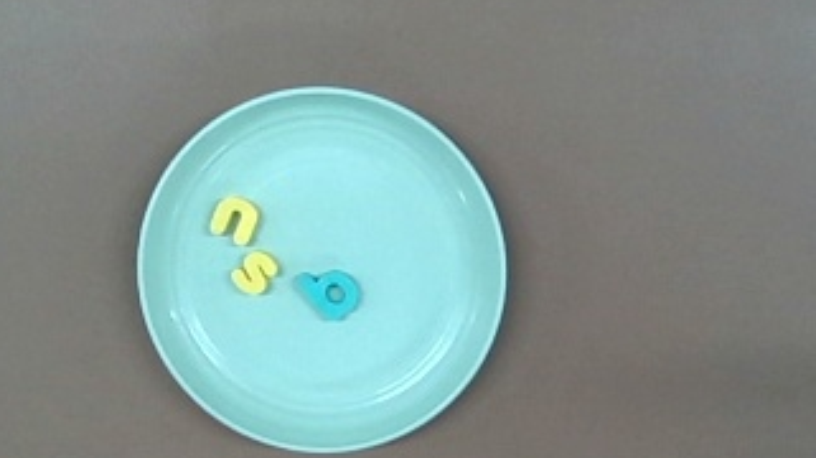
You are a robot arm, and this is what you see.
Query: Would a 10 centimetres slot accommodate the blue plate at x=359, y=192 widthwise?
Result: no
